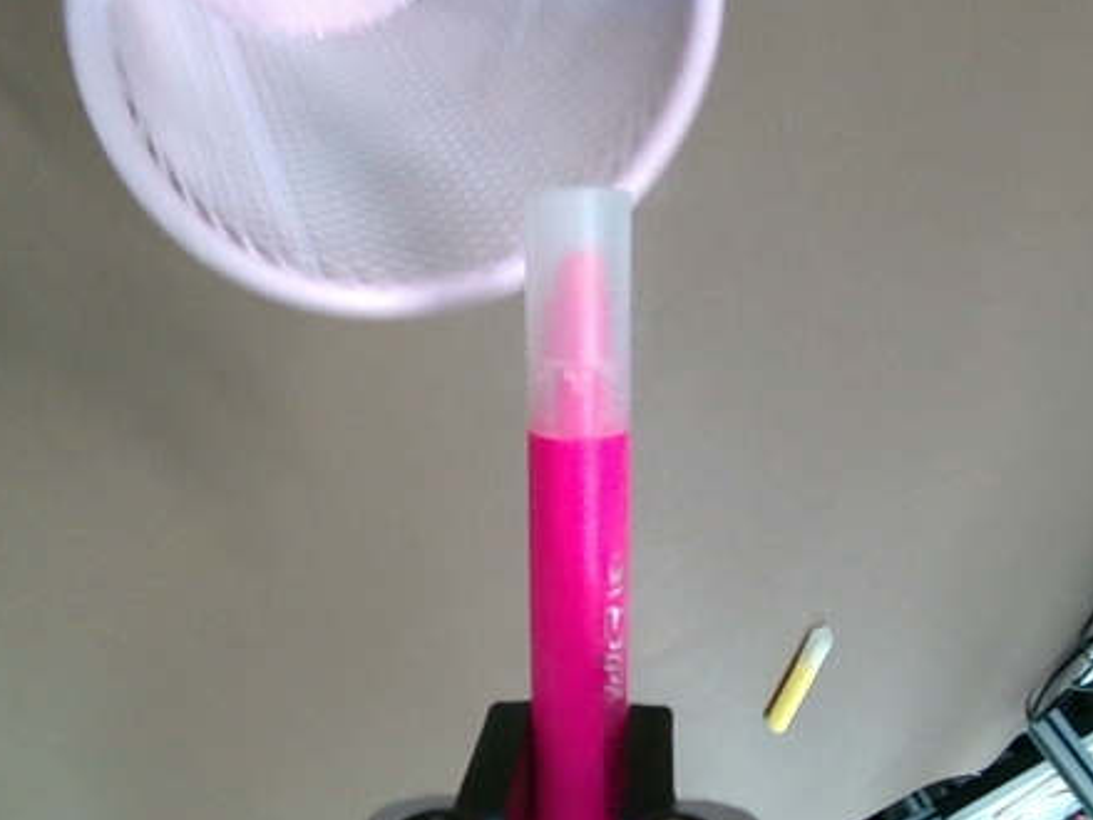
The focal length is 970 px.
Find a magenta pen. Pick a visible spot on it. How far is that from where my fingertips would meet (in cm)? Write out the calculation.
Where the fingertips would meet: at (586, 764), depth ≈ 16.4 cm
Magenta pen: at (580, 229), depth ≈ 13.7 cm
Ahead = object depth - fingertip depth = 13.7 - 16.4 = -2.7 cm
Right of the fingertips ≈ 0.1 cm
Down from the fingertips ≈ -8.6 cm
Straight-line distance = √(ahead² + right² + down²) = √((-2.7)² + 0.1² + (-8.6)²) = 9.0 cm
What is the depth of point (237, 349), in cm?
27.1
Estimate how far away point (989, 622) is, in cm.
83.1
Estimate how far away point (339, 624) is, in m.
0.389
